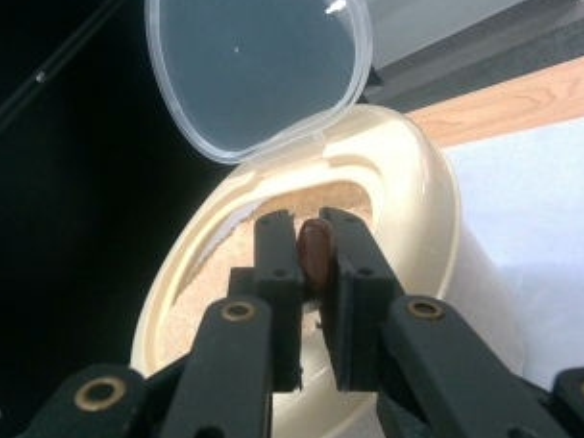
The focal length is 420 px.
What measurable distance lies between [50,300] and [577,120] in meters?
1.139

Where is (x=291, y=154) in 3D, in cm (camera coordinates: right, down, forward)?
(-0.1, -3.7, 24.2)

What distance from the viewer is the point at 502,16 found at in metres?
1.601

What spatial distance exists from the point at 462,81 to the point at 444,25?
25.7 centimetres

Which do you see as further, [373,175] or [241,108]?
[241,108]

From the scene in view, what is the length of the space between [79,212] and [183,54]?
0.973 metres

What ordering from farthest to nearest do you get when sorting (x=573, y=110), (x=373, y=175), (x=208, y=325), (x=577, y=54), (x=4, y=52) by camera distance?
(x=577, y=54)
(x=4, y=52)
(x=573, y=110)
(x=373, y=175)
(x=208, y=325)

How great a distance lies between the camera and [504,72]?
1.434 metres

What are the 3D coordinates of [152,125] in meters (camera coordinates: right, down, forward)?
(-0.420, -0.281, 1.236)

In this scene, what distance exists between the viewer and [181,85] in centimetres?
27.6

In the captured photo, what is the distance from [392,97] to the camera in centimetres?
180.6

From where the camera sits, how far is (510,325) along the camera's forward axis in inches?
8.28

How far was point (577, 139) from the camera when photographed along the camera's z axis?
30.9cm

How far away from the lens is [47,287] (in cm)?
103.6

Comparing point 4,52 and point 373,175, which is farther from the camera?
point 4,52

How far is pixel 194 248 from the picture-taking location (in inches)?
11.04

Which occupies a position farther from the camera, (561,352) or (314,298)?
(561,352)

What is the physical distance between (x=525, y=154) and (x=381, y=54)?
165.7 cm

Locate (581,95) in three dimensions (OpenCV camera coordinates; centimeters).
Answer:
(23.6, -10.2, 35.4)

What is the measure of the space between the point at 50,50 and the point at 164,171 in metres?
0.434

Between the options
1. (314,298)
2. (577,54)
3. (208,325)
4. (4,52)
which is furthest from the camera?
(577,54)

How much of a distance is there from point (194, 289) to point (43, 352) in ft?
3.334

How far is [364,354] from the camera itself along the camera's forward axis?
80 millimetres
